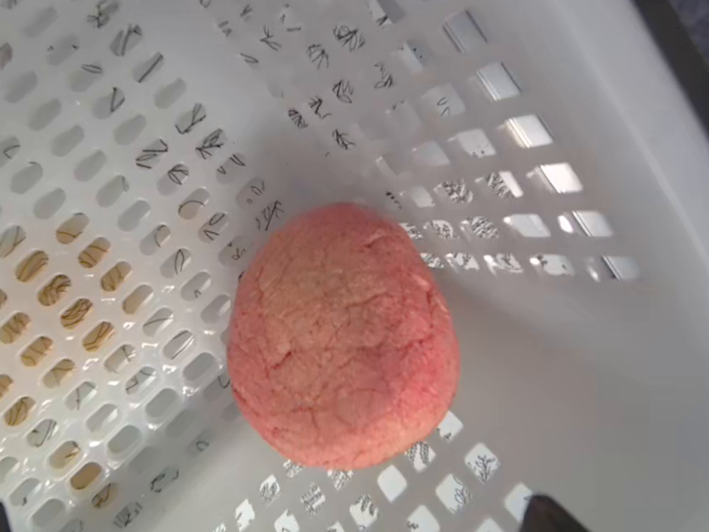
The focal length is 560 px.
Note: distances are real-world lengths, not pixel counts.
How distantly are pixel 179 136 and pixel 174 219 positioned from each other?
0.025m

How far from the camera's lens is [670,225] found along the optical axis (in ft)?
0.334

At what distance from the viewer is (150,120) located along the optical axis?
0.526ft

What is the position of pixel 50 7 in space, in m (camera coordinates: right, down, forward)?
(-0.089, -0.071, 0.145)

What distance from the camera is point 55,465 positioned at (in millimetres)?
170

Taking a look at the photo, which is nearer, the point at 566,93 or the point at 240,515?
the point at 566,93

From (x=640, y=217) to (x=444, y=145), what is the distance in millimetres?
39

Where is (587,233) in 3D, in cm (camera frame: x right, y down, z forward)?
(4.2, -0.6, 11.3)

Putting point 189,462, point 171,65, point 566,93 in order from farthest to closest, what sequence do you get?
point 189,462
point 171,65
point 566,93

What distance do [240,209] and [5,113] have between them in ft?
0.248

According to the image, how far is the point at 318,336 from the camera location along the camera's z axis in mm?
134

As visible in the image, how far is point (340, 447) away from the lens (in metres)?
0.138

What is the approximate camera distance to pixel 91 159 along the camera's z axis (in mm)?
157

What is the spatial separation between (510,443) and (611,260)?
0.146ft

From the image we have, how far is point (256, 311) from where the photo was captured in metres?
0.139

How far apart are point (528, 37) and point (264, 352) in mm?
88

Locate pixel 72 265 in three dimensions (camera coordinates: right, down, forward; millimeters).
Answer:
(-88, 0, 160)

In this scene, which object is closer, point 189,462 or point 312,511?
point 312,511

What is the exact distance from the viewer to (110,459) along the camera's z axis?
175mm

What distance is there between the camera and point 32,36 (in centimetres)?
14.5

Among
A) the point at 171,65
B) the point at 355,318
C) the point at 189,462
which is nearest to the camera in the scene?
the point at 355,318

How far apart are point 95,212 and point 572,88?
132 mm
